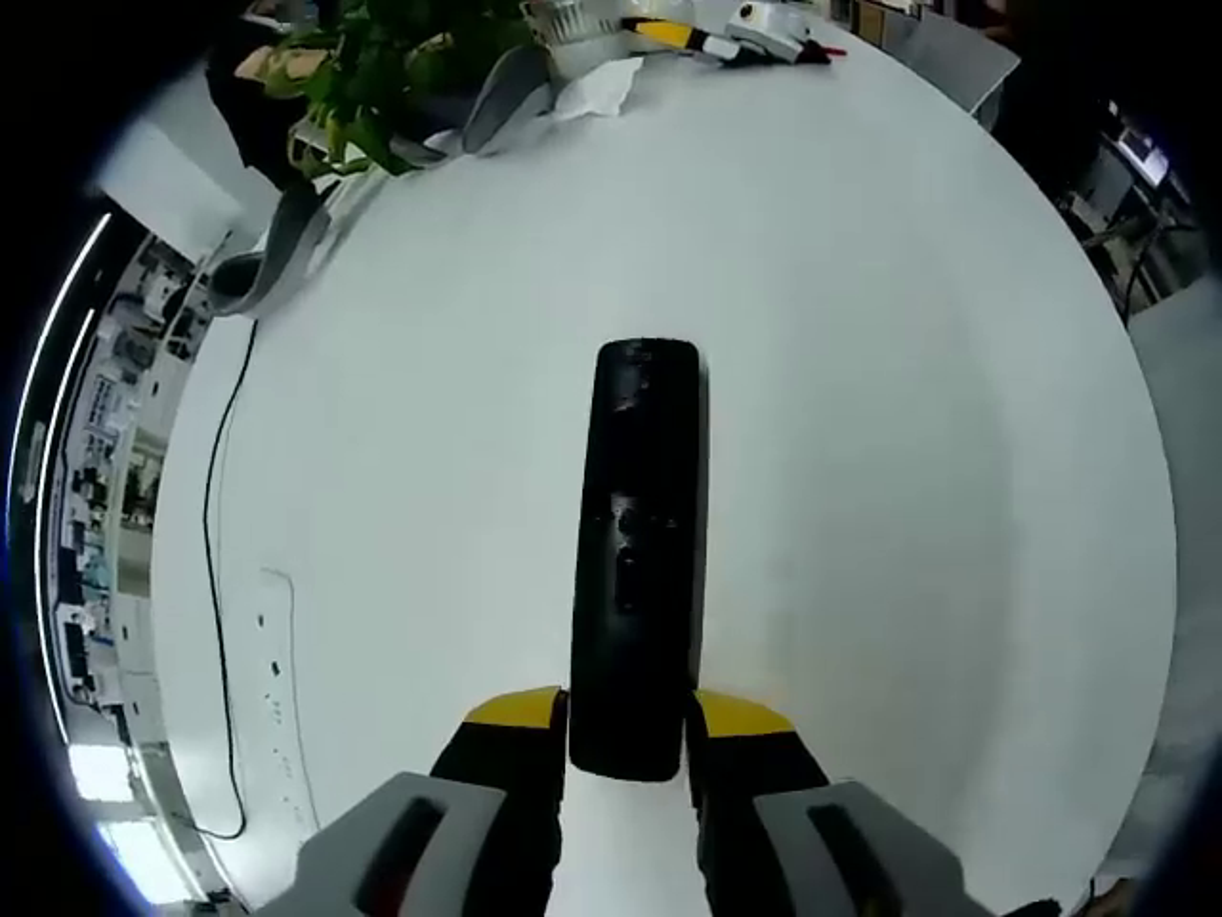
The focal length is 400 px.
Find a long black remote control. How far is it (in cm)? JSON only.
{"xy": [631, 679], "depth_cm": 10.3}
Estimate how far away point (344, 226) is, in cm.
25.2
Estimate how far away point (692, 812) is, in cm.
10.9
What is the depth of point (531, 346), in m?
0.162
